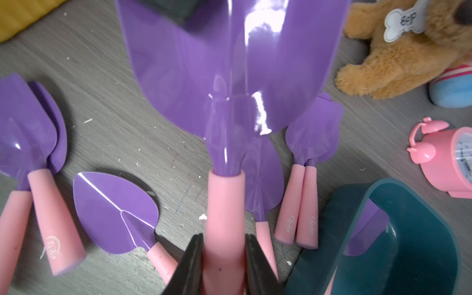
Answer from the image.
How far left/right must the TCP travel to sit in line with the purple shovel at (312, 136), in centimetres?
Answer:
right: 12.4 centimetres
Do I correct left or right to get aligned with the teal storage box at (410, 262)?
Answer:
right
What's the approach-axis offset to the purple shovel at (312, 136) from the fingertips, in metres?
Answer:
0.164 metres
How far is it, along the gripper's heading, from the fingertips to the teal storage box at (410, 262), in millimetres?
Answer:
90 millimetres
